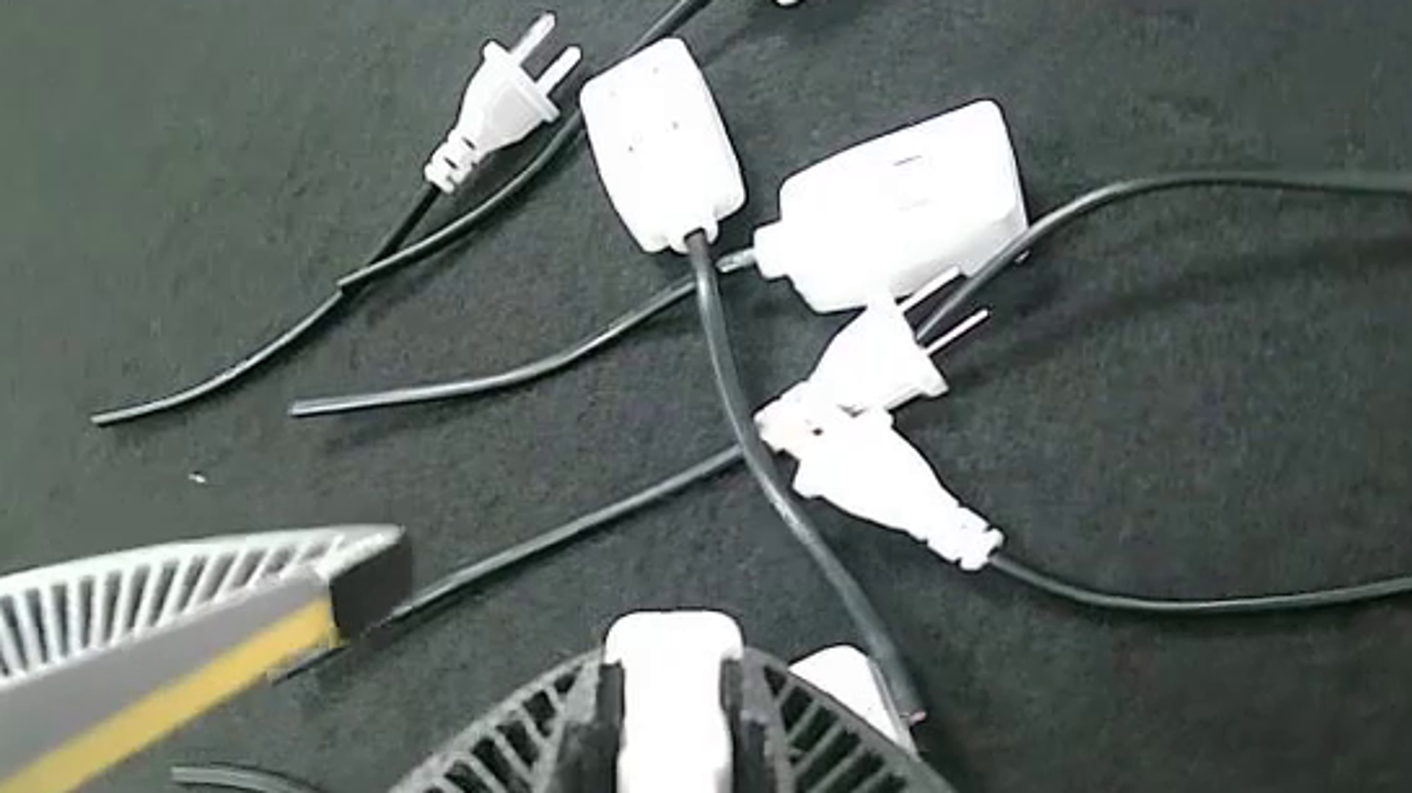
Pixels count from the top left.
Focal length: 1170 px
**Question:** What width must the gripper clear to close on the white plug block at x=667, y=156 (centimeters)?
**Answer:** I'd put it at 3.2 centimetres.

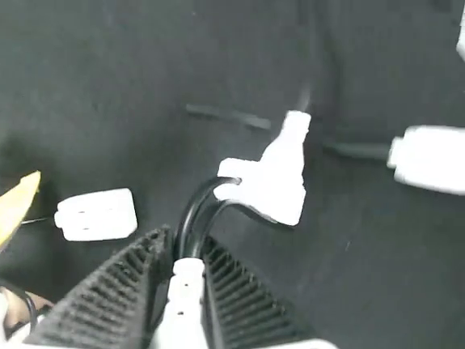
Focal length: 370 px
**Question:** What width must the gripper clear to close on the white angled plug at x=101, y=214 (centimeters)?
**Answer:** I'd put it at 3.3 centimetres.

